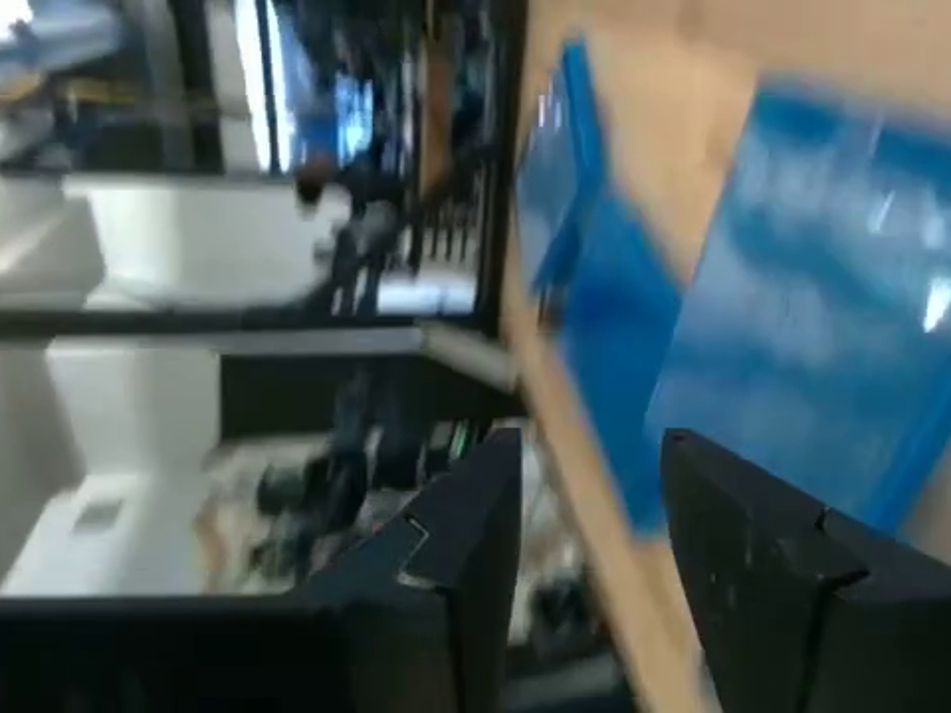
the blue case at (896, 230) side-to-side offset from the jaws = Right by 9.5 centimeters
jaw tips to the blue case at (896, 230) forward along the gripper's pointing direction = 9.7 centimeters
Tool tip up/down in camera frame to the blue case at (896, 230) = Up
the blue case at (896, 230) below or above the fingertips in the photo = Above
